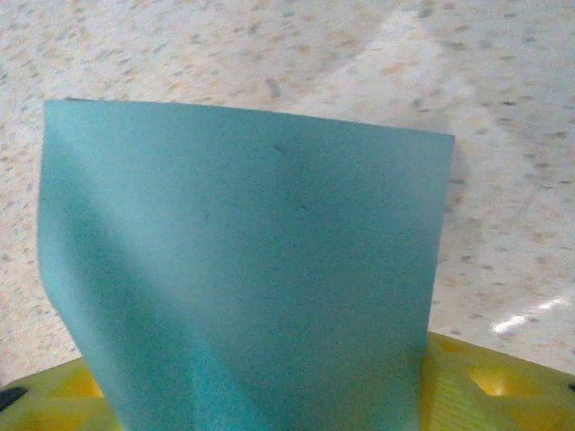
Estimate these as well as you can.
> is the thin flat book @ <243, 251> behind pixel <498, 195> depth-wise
no
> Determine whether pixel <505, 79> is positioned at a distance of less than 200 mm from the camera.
yes
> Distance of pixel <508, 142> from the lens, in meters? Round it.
roughly 0.12 m
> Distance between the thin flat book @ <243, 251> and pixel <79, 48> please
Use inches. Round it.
roughly 7 in
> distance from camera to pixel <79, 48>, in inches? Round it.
roughly 6 in
